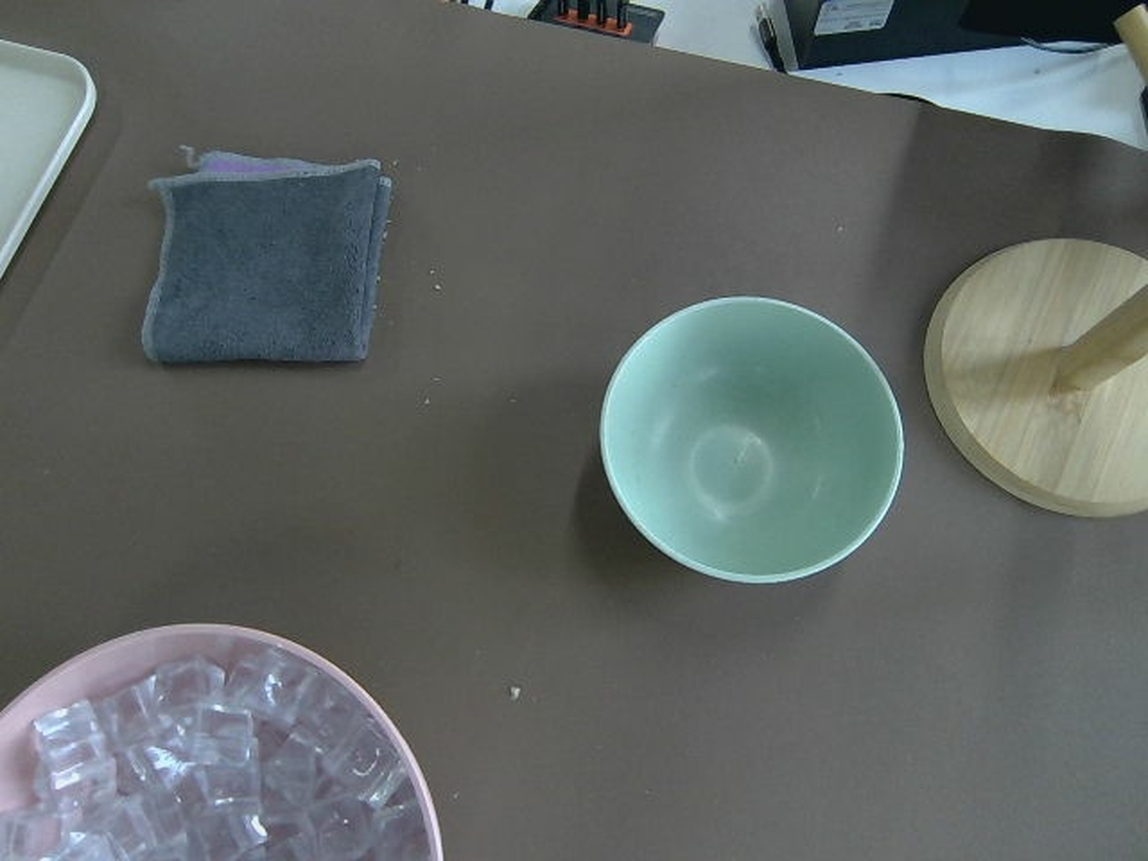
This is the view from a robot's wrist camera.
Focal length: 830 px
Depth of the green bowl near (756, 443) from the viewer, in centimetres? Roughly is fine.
Measured from the camera, the green bowl near (756, 443) is 42 centimeters away.
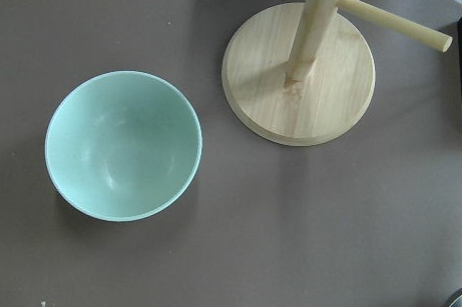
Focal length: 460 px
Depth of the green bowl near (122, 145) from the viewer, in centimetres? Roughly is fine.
Measured from the camera, the green bowl near (122, 145) is 44 centimeters away.
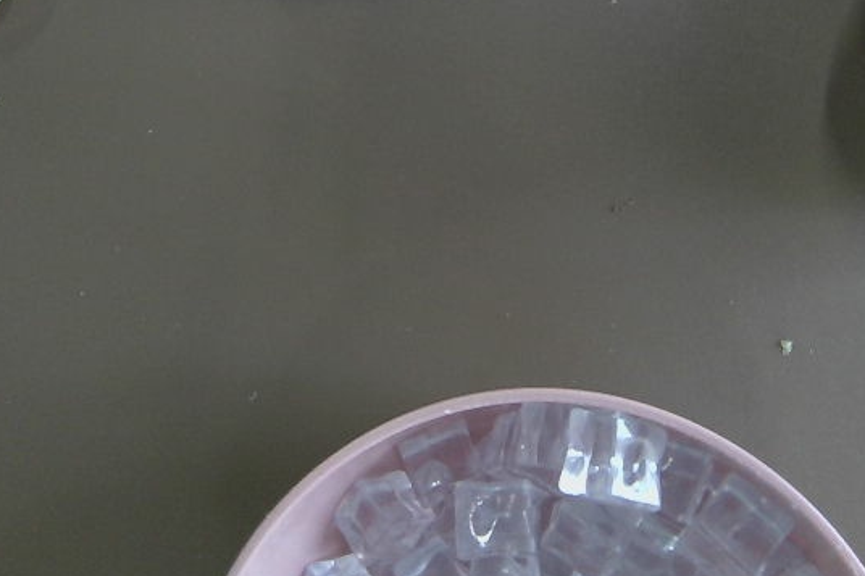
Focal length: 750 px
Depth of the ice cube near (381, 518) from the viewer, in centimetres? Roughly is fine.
Measured from the camera, the ice cube near (381, 518) is 25 centimeters away.
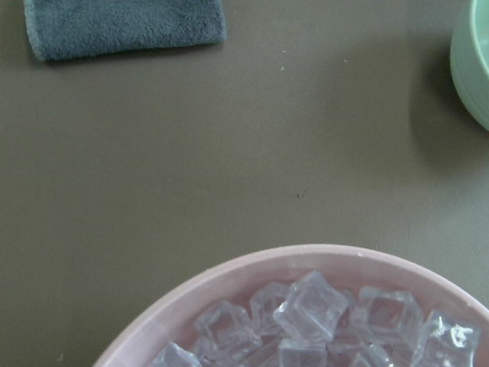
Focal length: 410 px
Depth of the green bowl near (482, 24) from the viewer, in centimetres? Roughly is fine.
Measured from the camera, the green bowl near (482, 24) is 27 centimeters away.
